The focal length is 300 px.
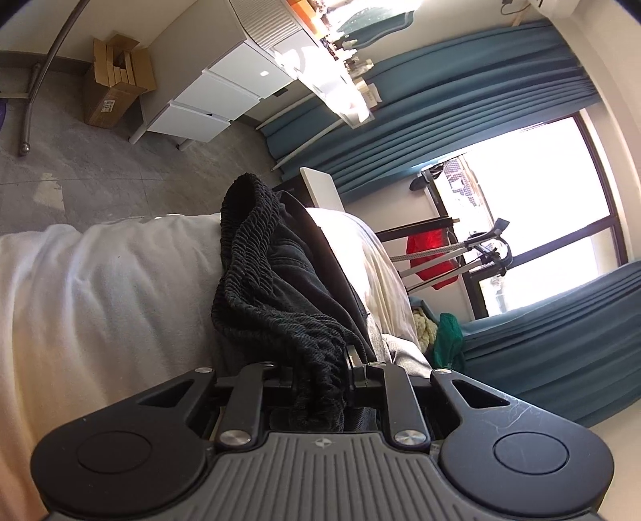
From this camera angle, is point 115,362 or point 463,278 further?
point 463,278

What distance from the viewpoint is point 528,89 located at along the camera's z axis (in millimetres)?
1339

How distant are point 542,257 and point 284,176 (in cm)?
193.6

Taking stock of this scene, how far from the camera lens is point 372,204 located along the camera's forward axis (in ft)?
6.44

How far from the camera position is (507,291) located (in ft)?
6.12

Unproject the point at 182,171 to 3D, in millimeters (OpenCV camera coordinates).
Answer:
(-632, -486, 1178)

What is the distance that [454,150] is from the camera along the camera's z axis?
1.62 meters

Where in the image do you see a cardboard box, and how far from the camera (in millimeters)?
(116, 80), 672 millimeters

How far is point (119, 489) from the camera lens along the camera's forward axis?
37 millimetres

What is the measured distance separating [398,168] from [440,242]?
59.8 cm

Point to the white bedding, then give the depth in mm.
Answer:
(100,289), 176 mm

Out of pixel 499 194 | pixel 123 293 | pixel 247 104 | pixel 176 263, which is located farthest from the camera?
pixel 499 194

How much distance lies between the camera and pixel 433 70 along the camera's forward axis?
1.52 meters

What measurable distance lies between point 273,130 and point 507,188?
5.666 feet

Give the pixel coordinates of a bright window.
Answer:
(533, 209)

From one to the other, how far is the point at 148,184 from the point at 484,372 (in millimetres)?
2256

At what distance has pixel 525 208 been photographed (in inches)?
69.15

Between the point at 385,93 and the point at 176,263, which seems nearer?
the point at 176,263

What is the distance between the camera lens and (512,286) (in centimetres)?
184.8

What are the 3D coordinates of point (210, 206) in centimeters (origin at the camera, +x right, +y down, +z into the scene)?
(-52.1, -33.9, 129.9)

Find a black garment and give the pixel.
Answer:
(277, 281)
